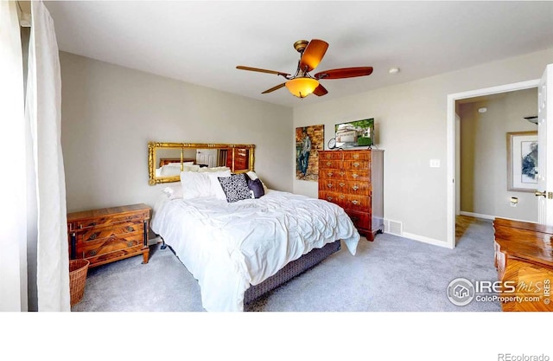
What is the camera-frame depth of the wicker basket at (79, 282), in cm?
180.9
